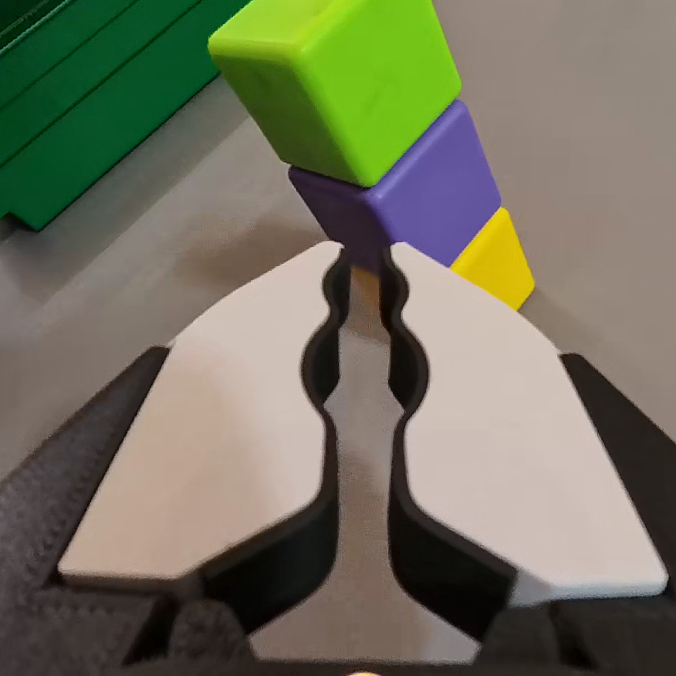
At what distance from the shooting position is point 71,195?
43.8 cm

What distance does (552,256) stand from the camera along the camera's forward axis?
226 mm

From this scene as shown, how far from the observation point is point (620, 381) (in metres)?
0.187

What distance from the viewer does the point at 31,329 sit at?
1.211ft

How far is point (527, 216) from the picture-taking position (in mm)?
242

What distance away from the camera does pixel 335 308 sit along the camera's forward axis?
4.63 inches

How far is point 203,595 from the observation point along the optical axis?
0.221ft

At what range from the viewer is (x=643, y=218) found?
0.712 feet

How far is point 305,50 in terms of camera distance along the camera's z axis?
12.9 centimetres
